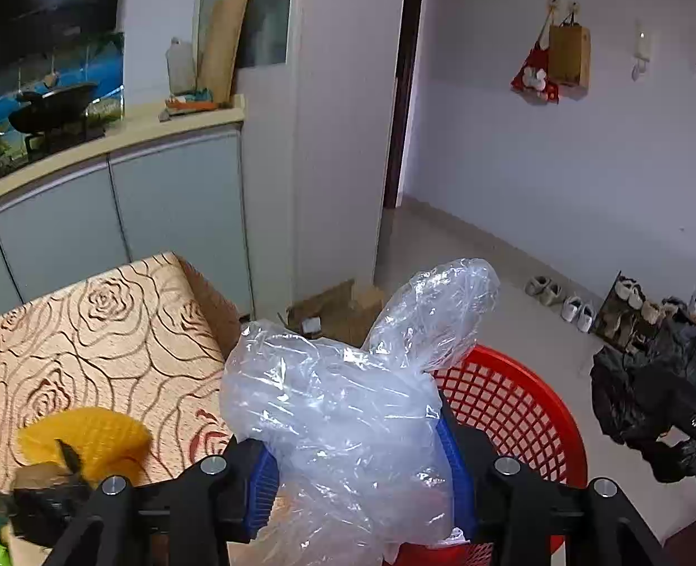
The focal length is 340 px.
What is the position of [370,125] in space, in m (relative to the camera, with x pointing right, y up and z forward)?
(0.056, 0.413, 0.834)

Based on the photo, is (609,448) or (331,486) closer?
(331,486)

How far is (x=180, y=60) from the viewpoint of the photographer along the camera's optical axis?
1.005m

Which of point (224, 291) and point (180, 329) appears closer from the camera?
point (180, 329)

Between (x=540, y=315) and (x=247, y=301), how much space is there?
4.286ft

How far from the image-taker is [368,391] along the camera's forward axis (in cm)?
8.7

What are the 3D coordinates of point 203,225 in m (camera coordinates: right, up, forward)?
(-0.427, 0.177, 0.954)

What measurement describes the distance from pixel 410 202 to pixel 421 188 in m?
0.140

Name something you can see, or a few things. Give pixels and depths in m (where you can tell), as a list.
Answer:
- dark scrap (51, 499)
- crumpled clear plastic bag (347, 409)
- yellow net (84, 437)
- rose-patterned cloth (79, 337): 0.250 m
- floor (418, 245): 1.904 m
- red mesh basket (514, 409)

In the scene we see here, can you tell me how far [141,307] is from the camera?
0.293m

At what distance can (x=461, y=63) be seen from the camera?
1.643m

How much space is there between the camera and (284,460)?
3.11 inches

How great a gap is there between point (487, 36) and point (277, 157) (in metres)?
1.560

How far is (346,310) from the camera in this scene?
3.349 ft

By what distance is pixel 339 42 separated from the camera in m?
0.649

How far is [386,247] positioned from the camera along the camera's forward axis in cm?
185.4

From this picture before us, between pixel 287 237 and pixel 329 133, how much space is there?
28.5 cm

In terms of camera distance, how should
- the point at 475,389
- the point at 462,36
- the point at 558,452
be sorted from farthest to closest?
1. the point at 462,36
2. the point at 475,389
3. the point at 558,452
